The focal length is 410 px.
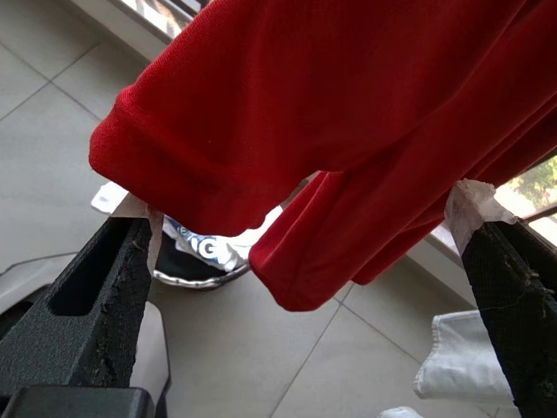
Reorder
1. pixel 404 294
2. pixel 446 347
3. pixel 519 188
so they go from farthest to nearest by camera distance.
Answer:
1. pixel 404 294
2. pixel 519 188
3. pixel 446 347

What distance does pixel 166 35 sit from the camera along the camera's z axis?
1149mm

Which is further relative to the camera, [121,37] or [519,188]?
[121,37]

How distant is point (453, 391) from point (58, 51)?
1.48 meters

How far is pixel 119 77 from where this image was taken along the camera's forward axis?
1366 millimetres

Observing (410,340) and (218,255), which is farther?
(410,340)

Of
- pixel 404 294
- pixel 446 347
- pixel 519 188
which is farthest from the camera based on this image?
pixel 404 294

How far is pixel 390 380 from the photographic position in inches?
44.20

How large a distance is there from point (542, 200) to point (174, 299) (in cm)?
95.7

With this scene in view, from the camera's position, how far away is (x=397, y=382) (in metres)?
1.12

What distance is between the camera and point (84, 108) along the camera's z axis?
1304mm

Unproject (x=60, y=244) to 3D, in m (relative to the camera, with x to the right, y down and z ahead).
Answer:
(-0.608, 0.098, 1.145)

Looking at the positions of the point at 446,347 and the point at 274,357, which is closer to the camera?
the point at 446,347

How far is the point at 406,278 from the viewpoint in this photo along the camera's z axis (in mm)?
1263

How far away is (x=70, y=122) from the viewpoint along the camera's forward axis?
1.28 meters

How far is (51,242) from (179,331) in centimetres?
43.8

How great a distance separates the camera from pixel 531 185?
37.16 inches

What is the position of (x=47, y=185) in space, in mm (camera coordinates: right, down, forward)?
(-673, -68, 1195)

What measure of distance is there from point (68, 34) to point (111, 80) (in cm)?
23.3

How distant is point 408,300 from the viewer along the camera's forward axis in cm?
123.3

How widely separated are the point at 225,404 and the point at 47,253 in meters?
0.63

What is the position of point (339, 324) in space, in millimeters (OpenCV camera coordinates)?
(174, 328, 1178)

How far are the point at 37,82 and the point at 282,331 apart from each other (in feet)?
3.60
